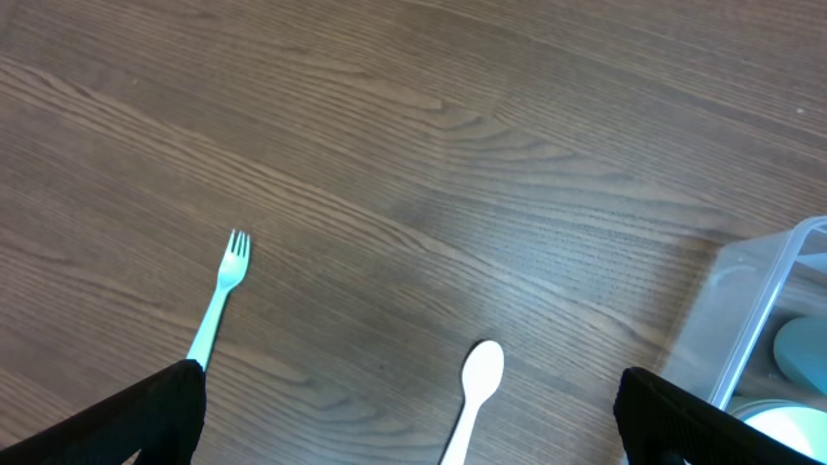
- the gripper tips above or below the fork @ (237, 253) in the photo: Below.
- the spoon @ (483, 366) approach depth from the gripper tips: 0.20 m.
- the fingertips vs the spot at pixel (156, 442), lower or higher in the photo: Higher.
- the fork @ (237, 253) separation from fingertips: 0.34 m.
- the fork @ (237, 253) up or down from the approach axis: Down.
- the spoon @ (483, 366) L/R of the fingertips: Right.
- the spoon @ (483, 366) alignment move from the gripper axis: Right by 0.06 m / down by 0.19 m.
